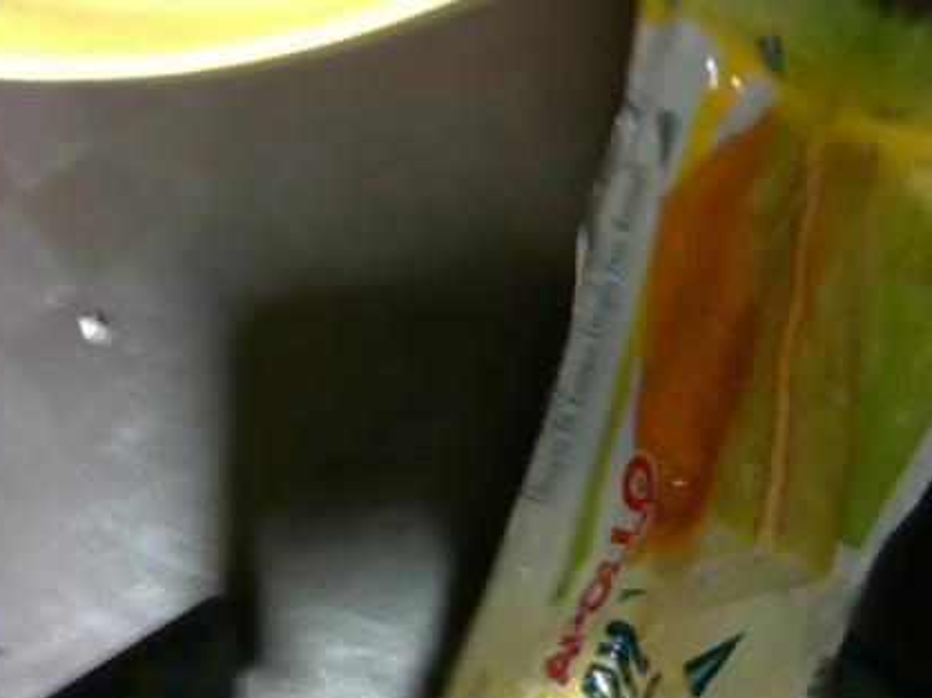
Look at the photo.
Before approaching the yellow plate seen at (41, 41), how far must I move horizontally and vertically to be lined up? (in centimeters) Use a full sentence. Pointing the fingers straight at the yellow plate seen at (41, 41) calls for a shift of 4.8 cm to the left and 7.4 cm up.
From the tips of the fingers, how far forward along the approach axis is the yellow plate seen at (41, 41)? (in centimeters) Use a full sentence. The along-axis distance from the fingertips to the yellow plate seen at (41, 41) works out to 1.2 cm.
